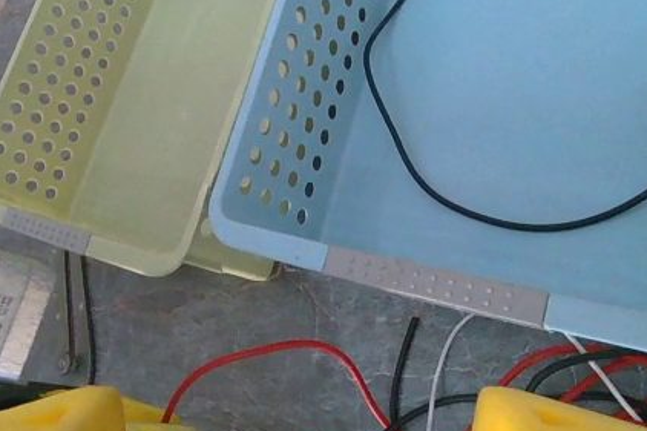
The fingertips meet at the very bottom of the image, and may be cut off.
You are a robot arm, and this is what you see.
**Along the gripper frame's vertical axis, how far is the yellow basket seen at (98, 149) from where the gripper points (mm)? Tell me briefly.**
Move the gripper 96 mm down.

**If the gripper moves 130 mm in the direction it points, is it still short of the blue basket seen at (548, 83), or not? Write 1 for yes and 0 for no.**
1

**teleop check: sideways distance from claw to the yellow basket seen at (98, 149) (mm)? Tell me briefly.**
149 mm to the left.

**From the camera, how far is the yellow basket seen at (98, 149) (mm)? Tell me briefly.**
Close to 447 mm.

